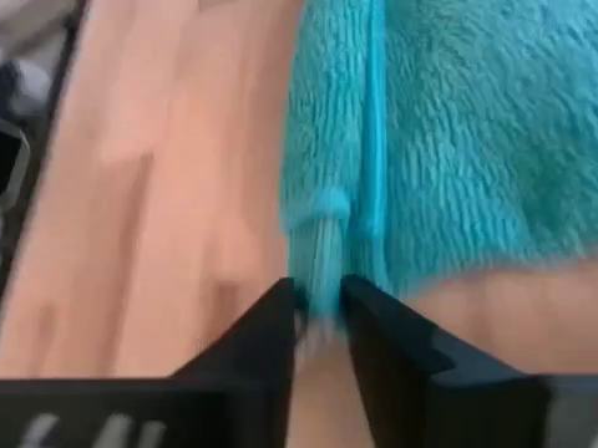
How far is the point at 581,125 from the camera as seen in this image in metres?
0.105

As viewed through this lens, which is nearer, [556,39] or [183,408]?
[183,408]

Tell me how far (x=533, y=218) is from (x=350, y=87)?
6.2 centimetres

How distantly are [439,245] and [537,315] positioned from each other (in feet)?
0.092

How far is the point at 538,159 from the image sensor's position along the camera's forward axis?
4.29 inches

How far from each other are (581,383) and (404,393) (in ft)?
0.114

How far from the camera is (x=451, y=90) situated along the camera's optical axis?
123 mm

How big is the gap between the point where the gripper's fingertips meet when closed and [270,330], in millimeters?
37

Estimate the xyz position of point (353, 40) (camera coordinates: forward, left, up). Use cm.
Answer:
(12.7, -1.7, 5.8)

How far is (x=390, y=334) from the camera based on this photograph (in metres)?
0.073

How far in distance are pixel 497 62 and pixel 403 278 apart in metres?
0.069

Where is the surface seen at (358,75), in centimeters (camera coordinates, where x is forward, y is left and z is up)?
(12.5, -1.8, 4.6)

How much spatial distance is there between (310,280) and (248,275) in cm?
3.8

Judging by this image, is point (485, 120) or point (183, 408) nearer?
point (183, 408)

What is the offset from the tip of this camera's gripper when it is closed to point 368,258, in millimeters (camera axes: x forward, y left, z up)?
(4, -13, 9)

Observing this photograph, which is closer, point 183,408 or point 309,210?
point 183,408

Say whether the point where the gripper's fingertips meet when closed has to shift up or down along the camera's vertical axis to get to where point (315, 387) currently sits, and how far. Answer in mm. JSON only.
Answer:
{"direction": "down", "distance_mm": 27}

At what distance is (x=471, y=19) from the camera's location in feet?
0.408

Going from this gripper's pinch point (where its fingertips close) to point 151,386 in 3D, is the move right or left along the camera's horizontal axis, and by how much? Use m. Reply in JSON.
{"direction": "left", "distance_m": 0.019}

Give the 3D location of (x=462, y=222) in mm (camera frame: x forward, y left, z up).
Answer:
(110, -44, 0)

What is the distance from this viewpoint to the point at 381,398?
0.078 m

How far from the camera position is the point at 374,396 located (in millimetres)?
82

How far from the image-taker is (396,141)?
0.405 feet

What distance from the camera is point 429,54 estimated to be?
128 millimetres
